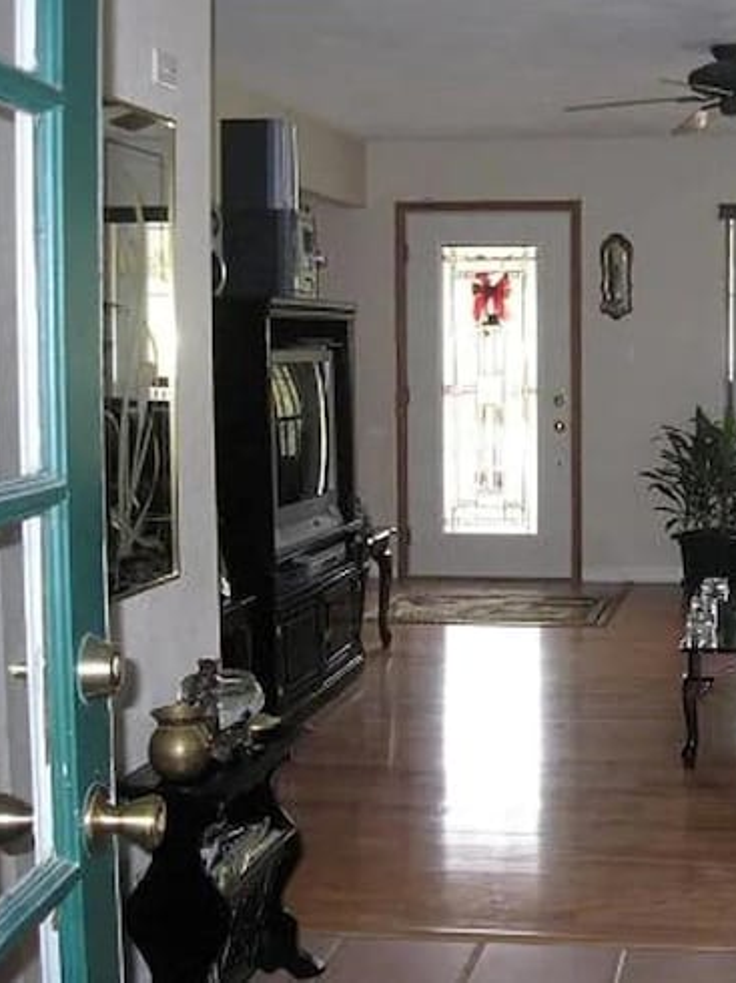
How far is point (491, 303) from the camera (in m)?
9.484
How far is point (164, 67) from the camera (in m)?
3.242
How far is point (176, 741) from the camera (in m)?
2.705
